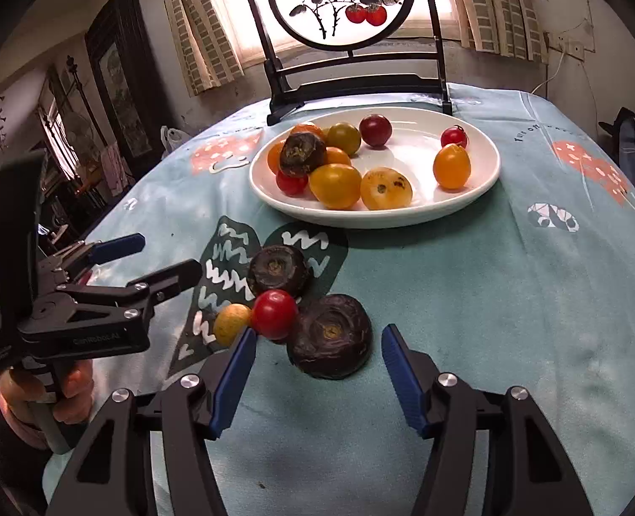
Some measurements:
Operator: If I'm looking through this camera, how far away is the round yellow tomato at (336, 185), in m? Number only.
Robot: 0.189
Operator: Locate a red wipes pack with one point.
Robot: no red wipes pack visible
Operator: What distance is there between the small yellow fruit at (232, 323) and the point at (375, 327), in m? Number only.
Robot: 0.083
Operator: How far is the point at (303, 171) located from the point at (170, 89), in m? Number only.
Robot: 1.679
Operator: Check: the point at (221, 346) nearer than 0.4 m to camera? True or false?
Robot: true
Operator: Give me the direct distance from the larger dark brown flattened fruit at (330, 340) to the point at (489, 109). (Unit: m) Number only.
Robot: 0.474
